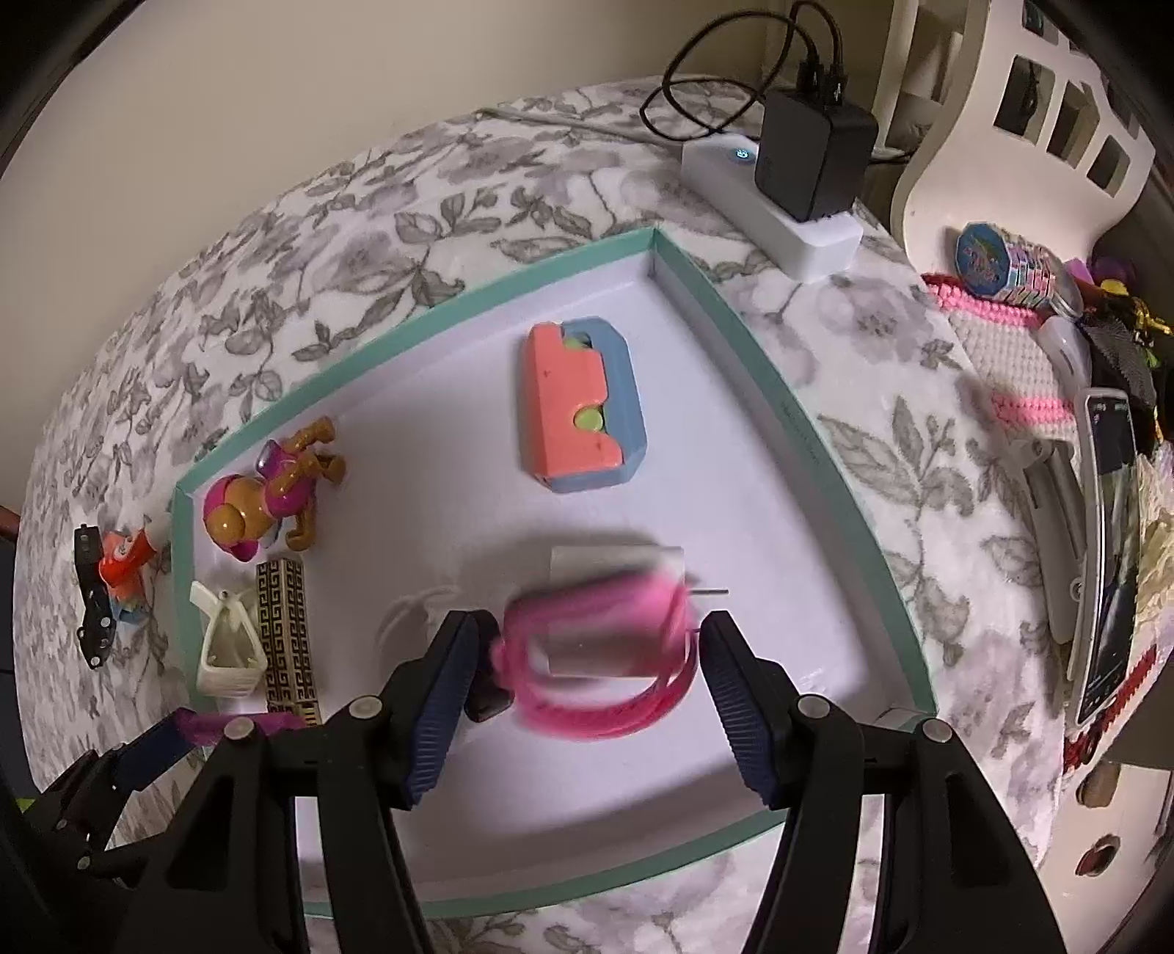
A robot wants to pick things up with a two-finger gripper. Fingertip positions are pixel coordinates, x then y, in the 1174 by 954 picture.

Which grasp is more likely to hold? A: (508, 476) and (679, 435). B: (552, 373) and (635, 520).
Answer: A

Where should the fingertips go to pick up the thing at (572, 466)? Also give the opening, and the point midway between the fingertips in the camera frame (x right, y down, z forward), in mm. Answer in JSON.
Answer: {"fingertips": [[507, 421], [663, 394]], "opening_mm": 65, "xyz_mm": [0, -39, 178]}

